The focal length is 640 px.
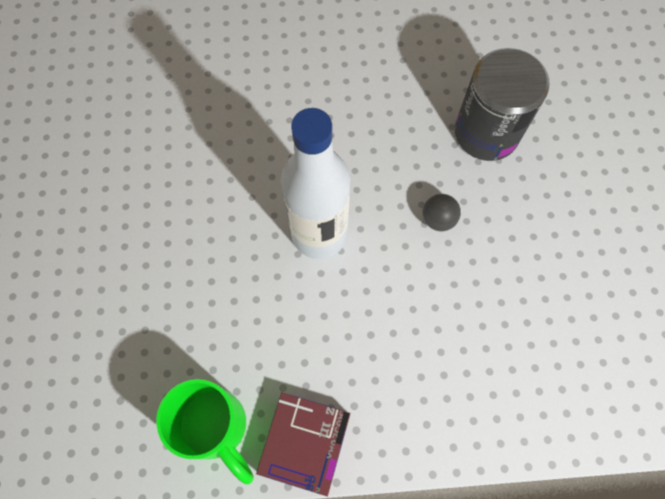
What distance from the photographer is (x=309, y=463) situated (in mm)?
582

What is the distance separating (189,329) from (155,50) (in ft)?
1.115

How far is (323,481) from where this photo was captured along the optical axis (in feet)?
1.895

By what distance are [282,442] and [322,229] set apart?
0.201 metres

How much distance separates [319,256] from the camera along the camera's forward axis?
66.4 centimetres

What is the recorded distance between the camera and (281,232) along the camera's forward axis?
2.233ft

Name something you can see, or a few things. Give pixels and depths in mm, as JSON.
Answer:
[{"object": "bottle", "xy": [315, 187], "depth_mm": 517}, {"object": "can", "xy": [501, 103], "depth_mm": 603}, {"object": "mug", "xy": [204, 425], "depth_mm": 615}, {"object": "box", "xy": [303, 444], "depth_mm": 587}]

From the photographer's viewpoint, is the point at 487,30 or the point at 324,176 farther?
the point at 487,30

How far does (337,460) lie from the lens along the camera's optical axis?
58.4 centimetres

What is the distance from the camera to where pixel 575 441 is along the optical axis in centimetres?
61.3

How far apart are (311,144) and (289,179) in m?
0.077

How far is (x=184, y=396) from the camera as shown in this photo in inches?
23.23

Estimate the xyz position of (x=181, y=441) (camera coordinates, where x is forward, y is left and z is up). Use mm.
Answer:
(595, 141, -179)

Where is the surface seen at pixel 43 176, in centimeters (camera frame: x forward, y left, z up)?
(70.2, 31.9, 8.0)

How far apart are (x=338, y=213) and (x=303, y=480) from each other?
0.244 metres

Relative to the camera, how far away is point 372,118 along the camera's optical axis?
72.3 centimetres

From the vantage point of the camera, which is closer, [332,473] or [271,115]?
[332,473]

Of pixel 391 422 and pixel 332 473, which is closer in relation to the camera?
pixel 332 473
